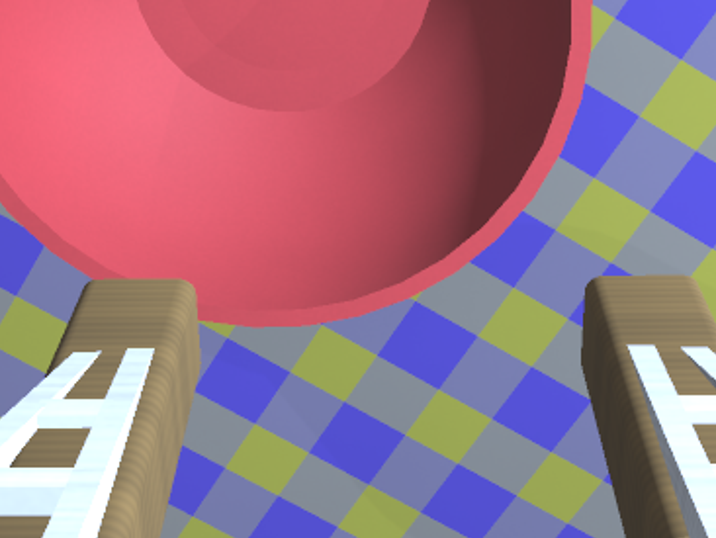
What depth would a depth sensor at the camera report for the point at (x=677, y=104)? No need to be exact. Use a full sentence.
From the viewpoint of this photo, the point at (x=677, y=104) is 24 centimeters away.
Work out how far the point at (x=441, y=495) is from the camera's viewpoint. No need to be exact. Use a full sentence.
The distance between the camera and the point at (x=441, y=495) comes out to 28 centimeters.
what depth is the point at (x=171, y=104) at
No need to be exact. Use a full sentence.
The picture puts the point at (x=171, y=104) at a depth of 23 centimeters.
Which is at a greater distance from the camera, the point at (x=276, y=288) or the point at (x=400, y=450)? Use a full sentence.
Depth comparison of the point at (x=276, y=288) and the point at (x=400, y=450): the farther is the point at (x=400, y=450).
